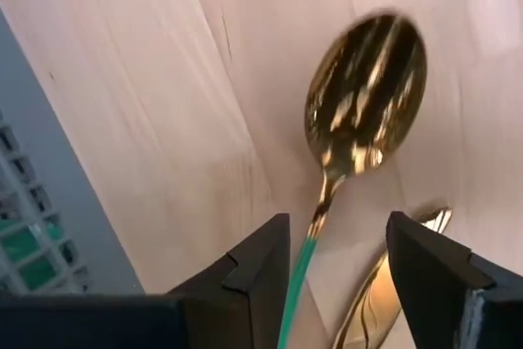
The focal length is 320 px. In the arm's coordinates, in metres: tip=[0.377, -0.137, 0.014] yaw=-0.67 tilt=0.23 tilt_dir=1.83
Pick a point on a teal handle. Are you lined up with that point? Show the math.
Teal handle: pixel (305, 258)
Spot straight below the gripper: (341, 214)
Gap right in the image ≈ -0.014 m
Gap up in the image ≈ -0.018 m
Image right, in the arm's axes = (cos(yaw), sin(yaw)) = (cos(-0.67), sin(-0.67)) = (0.784, -0.621)
Image up, in the arm's axes = (-sin(yaw), cos(yaw)) = (0.621, 0.784)
Move = gap right × image right + gap up × image up = -0.014 × (0.784, -0.621) + (-0.018) × (0.621, 0.784) = (-0.022, -0.005) m
Target = tip + move = (0.377, -0.137) + (-0.022, -0.005) = (0.355, -0.142) m
Distance to move = √((-0.022)² + (-0.005)²) = 0.023 m
Lined up (within 0.02 m)? 0.023 ≥ 0.02, so no
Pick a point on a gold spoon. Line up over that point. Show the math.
Gold spoon: pixel (368, 84)
Spot straight below the gripper: (341, 214)
Gap right in the image ≈ 0.009 m
Gap up in the image ≈ 0.049 m
Image right, in the arm's axes = (cos(yaw), sin(yaw)) = (cos(-0.67), sin(-0.67)) = (0.784, -0.621)
Image up, in the arm's axes = (-sin(yaw), cos(yaw)) = (0.621, 0.784)
Move = gap right × image right + gap up × image up = 0.009 × (0.784, -0.621) + 0.049 × (0.621, 0.784) = (0.037, 0.033) m
Target = tip + move = (0.377, -0.137) + (0.037, 0.033) = (0.414, -0.104) m
Distance to move = √(0.037² + 0.033²) = 0.050 m
Lined up before the move (within 0.02 m)? 0.050 ≥ 0.02, so no
